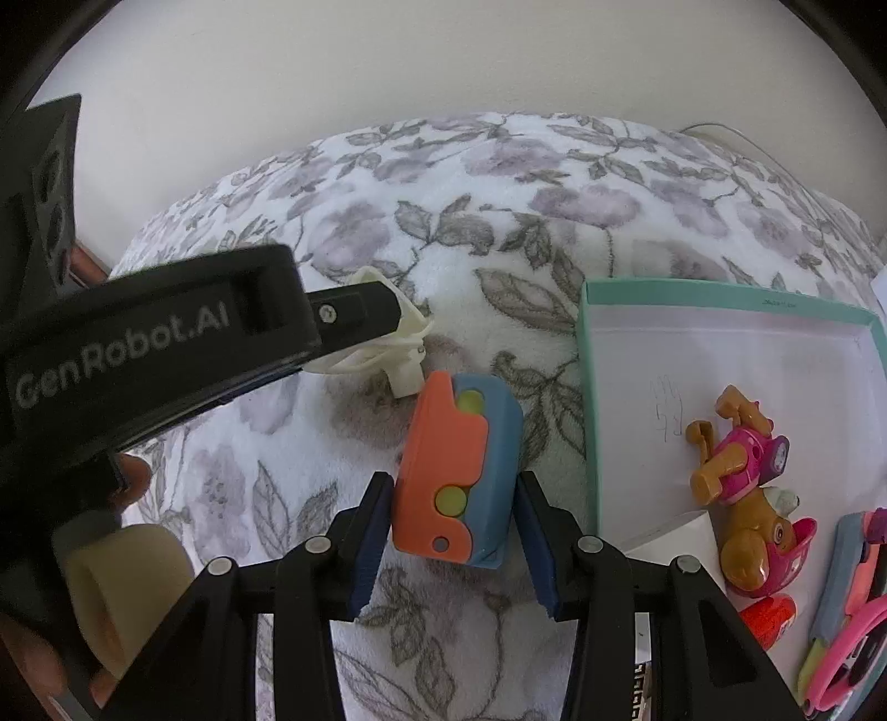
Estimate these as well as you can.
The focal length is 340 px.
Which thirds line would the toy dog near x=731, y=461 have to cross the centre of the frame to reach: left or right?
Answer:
left
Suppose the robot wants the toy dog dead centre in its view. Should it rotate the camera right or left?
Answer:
right
